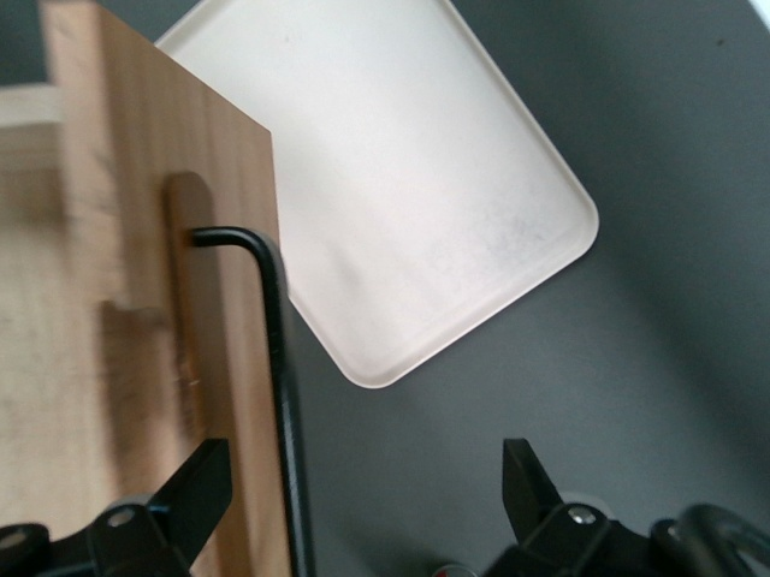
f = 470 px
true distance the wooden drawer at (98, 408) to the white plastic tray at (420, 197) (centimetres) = 34
